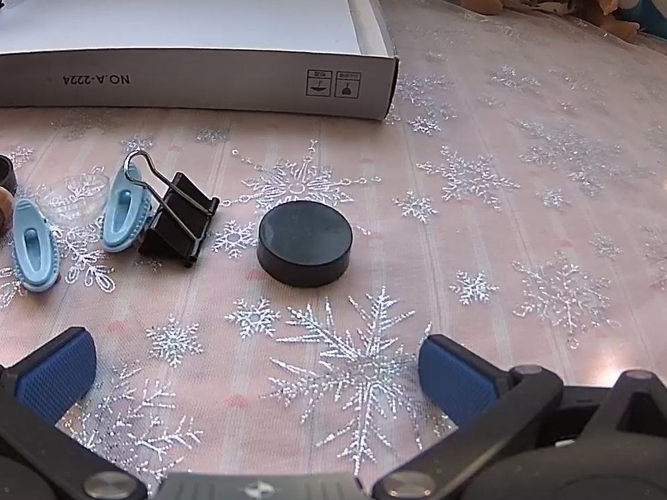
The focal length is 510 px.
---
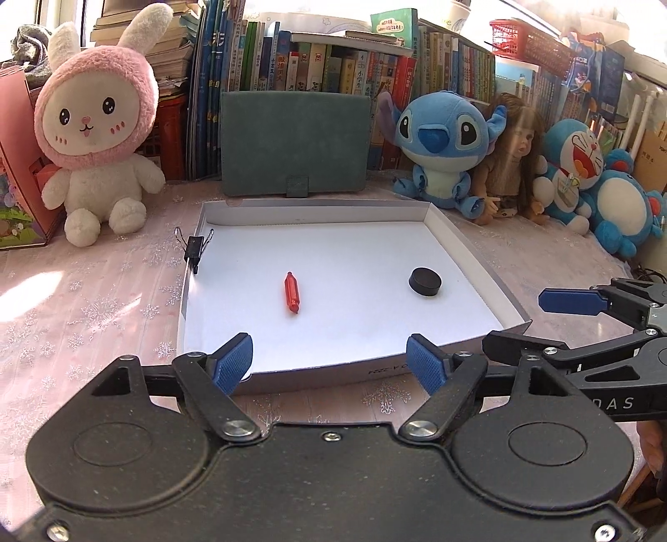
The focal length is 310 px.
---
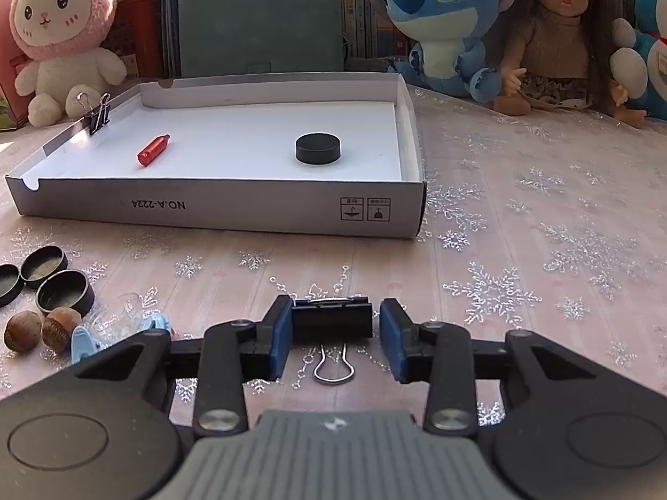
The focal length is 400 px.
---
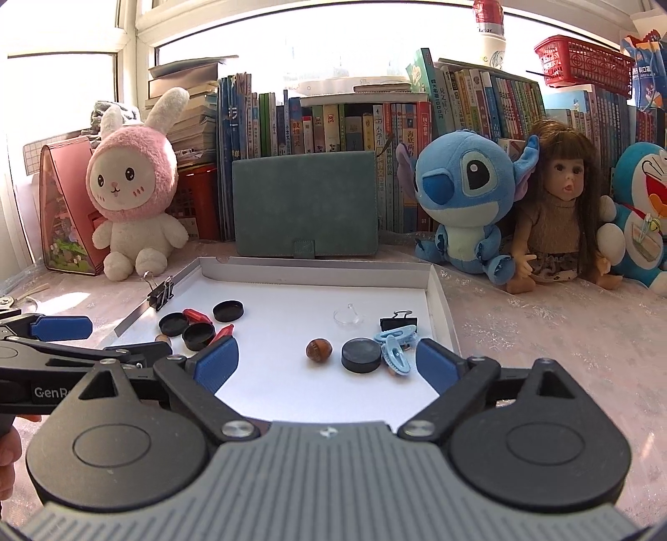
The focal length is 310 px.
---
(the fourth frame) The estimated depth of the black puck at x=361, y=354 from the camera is 24.6 centimetres.
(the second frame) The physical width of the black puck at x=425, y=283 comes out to 3.3 centimetres.
